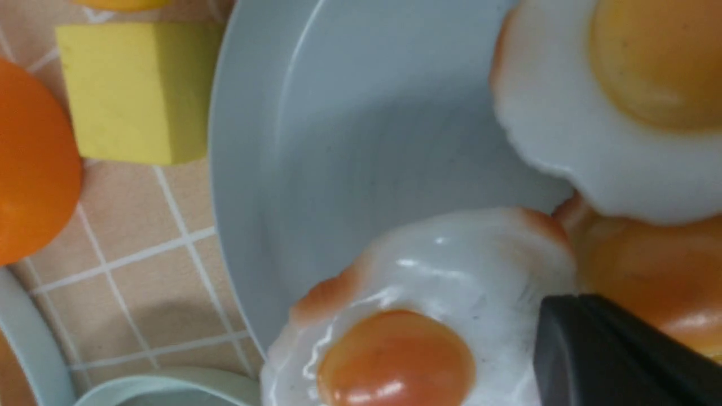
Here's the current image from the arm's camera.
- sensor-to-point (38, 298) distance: 225 mm
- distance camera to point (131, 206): 187 mm
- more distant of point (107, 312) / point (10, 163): Point (107, 312)
